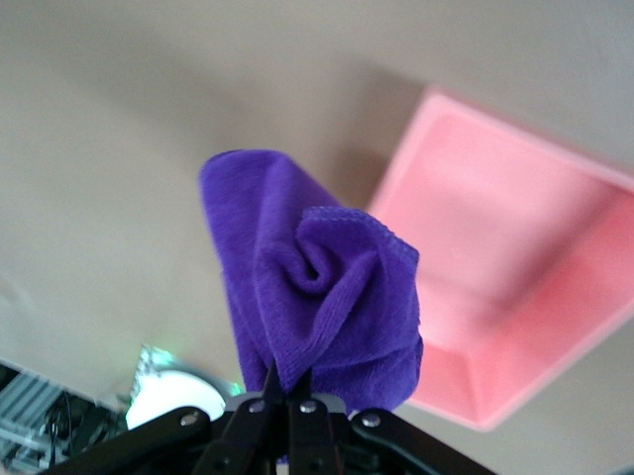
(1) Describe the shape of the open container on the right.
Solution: Rectangular with sloping sides
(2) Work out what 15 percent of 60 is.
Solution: 15 percent of 60 is 9.
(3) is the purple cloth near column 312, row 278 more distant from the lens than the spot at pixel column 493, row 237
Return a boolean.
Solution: False
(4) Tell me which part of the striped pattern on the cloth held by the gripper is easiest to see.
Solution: The cloth held by the gripper isn't striped; it's a plain solid color.
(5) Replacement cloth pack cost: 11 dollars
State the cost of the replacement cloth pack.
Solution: 11 dollars
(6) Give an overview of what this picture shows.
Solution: A dark gripper at the bottom of the view holds a bunched purple cloth above a pale surface. A pink, open bin sits to the right, and some metallic equipment and a bright white rounded object are visible at the lower left.
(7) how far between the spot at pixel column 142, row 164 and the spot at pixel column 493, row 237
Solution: 414 mm.
